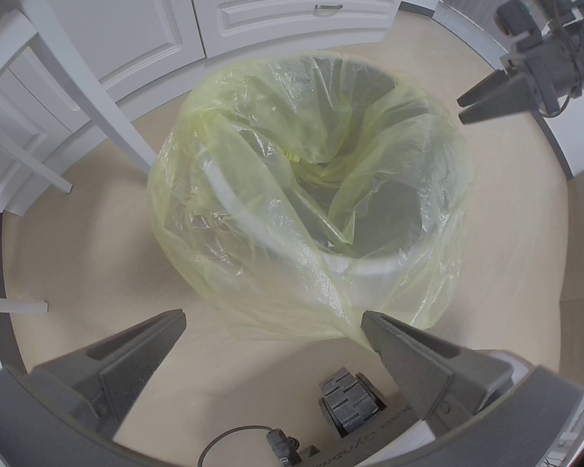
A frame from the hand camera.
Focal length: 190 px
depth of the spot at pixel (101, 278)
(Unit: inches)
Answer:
11.4
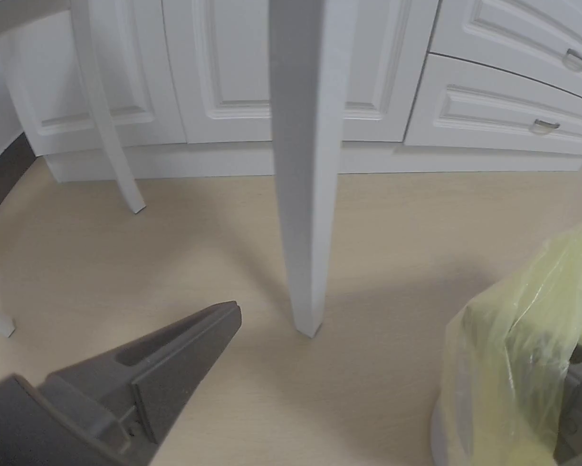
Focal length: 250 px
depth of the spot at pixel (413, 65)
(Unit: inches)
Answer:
11.8
